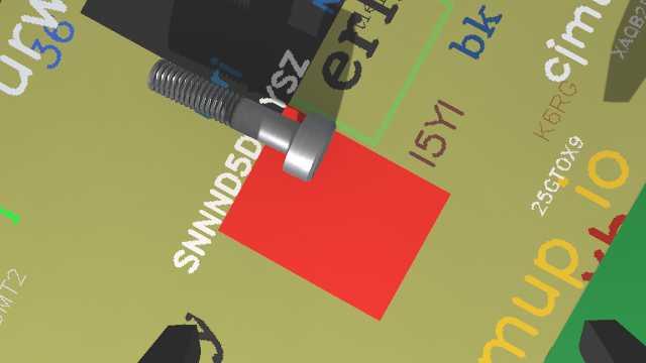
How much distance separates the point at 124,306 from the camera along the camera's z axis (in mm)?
137

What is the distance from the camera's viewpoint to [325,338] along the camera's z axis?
0.135 m

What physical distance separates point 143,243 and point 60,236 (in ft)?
0.069

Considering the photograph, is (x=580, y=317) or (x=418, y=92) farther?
(x=580, y=317)

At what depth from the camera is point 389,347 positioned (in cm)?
13.5

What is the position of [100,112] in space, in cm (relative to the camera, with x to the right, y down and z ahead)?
(-5.5, -1.7, 13.8)

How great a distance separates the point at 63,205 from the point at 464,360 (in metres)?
0.105

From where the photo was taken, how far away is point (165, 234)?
0.449 ft

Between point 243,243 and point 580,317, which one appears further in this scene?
point 580,317

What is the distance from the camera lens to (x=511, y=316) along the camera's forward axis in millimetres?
133

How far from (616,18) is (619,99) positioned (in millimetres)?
19

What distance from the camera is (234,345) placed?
0.447 feet

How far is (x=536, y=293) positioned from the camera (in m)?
0.133

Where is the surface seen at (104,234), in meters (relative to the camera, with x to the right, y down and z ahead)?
(-0.054, 0.013, 0.138)

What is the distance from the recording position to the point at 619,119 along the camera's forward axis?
0.132 metres

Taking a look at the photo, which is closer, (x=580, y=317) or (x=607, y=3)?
(x=607, y=3)
